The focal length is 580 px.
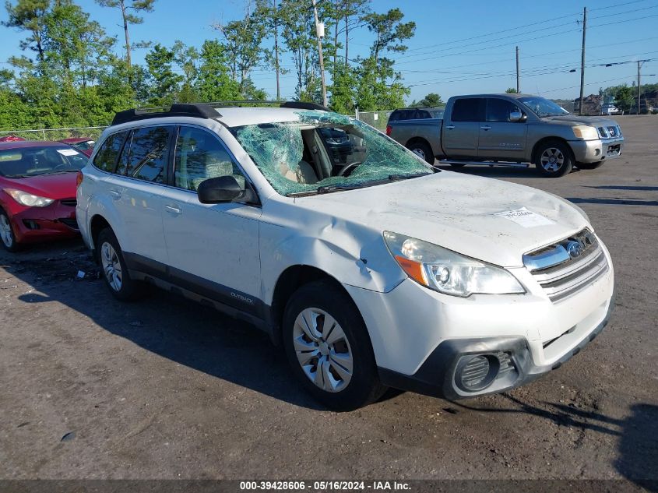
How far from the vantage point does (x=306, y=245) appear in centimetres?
335

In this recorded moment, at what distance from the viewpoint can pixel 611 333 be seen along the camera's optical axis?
14.0 feet

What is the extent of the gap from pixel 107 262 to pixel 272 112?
2.36 metres

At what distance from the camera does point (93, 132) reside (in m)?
33.8

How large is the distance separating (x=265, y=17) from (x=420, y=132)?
116 ft

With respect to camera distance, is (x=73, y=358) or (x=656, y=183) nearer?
(x=73, y=358)

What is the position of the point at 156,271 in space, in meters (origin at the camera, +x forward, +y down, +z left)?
(4.82, 0.21, 1.43)

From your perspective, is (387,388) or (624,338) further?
(624,338)

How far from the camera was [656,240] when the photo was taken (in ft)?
22.4

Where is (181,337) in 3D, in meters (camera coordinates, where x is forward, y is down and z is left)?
(4.76, 0.75, 1.21)

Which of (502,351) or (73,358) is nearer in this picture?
(502,351)

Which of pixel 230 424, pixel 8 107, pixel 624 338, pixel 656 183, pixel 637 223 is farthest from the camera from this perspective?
pixel 8 107

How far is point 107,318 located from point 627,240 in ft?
19.1

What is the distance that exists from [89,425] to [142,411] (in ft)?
1.01

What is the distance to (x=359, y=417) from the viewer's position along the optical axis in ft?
11.1

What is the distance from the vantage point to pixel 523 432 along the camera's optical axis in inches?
123

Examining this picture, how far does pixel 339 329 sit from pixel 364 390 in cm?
36

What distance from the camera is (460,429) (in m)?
3.19

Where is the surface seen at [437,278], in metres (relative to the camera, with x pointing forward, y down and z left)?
(2.88, 0.16, -0.54)

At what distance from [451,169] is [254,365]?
1263cm

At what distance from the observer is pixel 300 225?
3443 millimetres

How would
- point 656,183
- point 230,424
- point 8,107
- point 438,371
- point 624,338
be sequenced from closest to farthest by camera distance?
point 438,371, point 230,424, point 624,338, point 656,183, point 8,107

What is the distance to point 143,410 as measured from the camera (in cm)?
360
